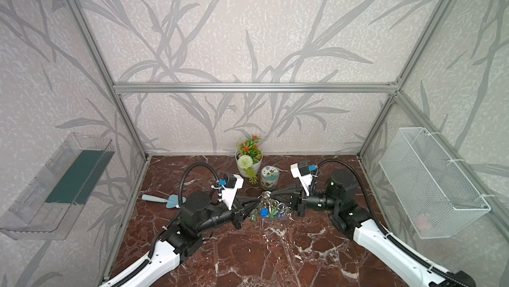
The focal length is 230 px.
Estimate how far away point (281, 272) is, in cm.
85.0
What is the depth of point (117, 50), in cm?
87.0
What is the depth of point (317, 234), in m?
0.948
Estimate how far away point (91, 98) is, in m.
0.864
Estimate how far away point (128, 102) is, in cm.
103.7
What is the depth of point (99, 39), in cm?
83.4
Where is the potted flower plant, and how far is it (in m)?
(248, 155), 1.026 m
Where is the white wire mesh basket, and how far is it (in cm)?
(434, 209), 78.4 cm
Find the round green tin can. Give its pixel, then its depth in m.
(269, 174), 1.040 m
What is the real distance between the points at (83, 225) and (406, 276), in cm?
97.3
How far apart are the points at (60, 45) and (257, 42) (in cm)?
65.3
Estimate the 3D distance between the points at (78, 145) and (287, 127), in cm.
89.2
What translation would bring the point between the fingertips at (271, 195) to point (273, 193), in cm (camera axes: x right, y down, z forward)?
0.5, -0.6, -0.7
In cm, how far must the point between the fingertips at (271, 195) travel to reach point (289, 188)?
5.7
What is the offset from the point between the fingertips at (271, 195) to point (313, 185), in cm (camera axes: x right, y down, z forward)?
10.8, -3.3, -6.0
